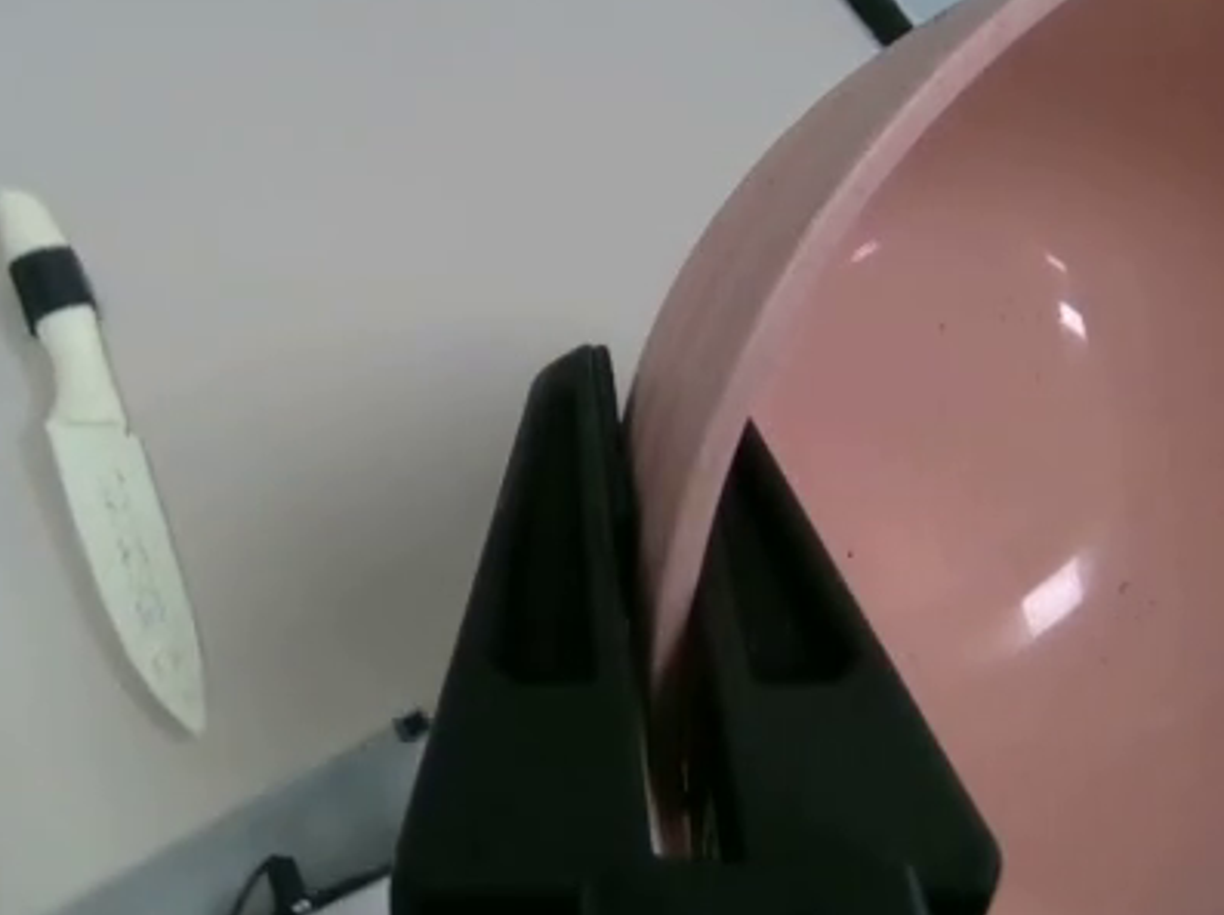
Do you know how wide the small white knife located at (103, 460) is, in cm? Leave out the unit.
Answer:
2.6
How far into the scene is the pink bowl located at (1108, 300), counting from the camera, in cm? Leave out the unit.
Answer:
15.4
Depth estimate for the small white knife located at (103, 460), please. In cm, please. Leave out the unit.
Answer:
33.3
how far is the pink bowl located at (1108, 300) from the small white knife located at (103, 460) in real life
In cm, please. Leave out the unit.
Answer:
29.7
